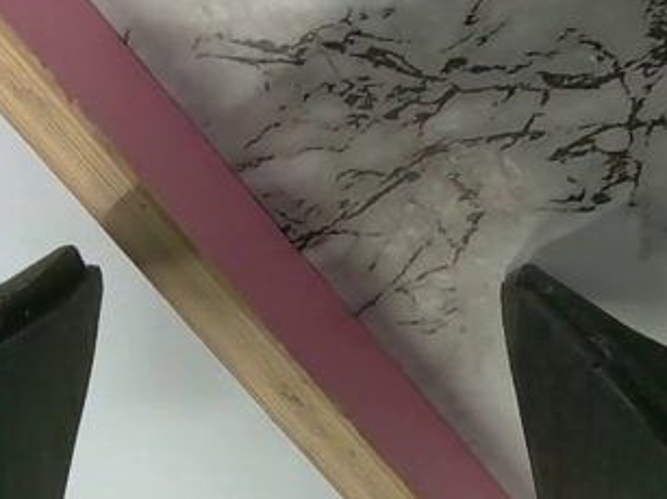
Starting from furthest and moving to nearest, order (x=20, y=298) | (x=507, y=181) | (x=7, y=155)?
(x=7, y=155), (x=507, y=181), (x=20, y=298)

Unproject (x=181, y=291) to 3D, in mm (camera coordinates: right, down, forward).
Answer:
(-27, 7, 154)

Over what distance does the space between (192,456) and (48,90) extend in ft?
0.359

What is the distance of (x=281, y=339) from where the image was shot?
0.155 meters

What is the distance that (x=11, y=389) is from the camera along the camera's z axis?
0.112 metres

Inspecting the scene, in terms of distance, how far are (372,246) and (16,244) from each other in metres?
0.088

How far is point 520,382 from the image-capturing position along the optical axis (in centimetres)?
13.9

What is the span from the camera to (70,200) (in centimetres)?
18.2

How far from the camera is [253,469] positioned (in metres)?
0.210

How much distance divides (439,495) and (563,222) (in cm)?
6.0

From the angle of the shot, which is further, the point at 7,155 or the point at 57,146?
the point at 7,155

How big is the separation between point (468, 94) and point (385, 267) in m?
0.040

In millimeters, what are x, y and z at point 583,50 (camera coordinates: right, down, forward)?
(37, -30, 126)

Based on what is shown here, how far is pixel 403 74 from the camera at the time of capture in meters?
0.138

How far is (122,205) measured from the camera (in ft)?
0.486

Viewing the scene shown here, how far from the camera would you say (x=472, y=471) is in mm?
177

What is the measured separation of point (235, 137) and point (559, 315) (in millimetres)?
70

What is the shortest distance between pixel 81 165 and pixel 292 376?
0.174 feet

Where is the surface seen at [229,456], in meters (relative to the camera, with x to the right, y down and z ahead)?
(-0.025, 0.050, 0.211)

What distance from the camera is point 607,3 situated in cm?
12.0

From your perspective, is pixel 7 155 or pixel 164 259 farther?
pixel 7 155

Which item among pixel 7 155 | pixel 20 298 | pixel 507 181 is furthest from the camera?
pixel 7 155
